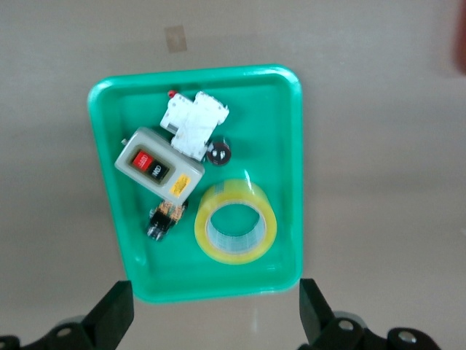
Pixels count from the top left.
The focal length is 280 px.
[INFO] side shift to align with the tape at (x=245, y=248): Right by 0.024 meters
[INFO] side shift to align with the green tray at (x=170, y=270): Left by 0.093 meters
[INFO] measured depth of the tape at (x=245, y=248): 0.403 meters
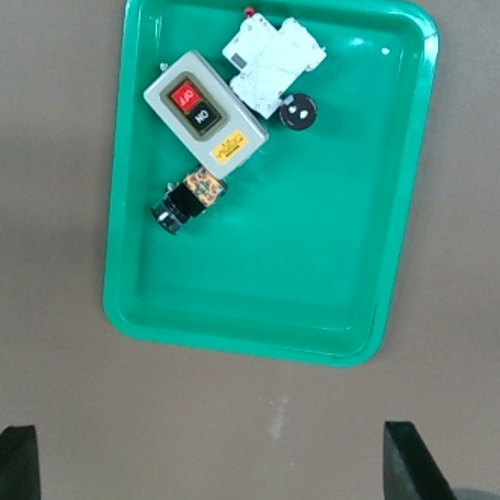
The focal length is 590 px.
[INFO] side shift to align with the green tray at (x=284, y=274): Right by 0.042 meters
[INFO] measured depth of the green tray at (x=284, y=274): 0.561 meters
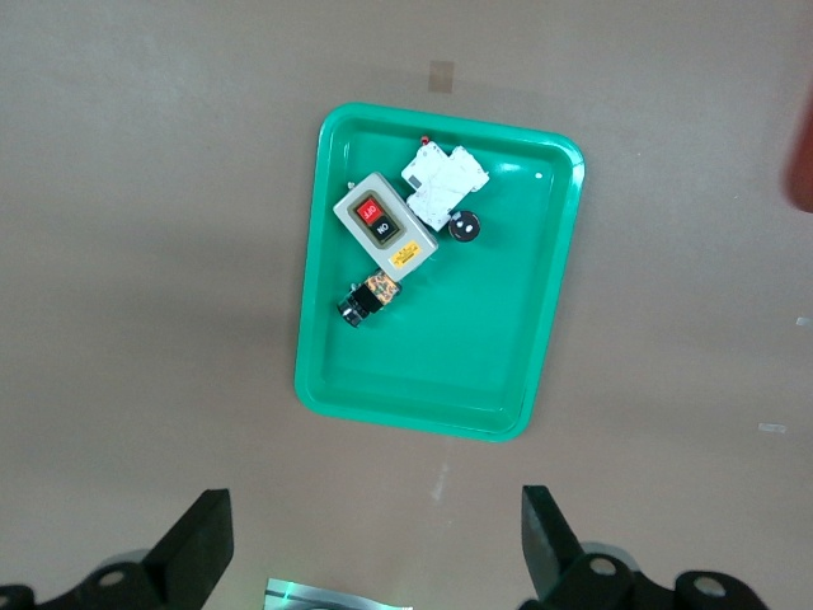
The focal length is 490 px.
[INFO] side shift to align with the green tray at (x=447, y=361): Right by 0.052 meters
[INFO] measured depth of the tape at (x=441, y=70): 0.485 meters
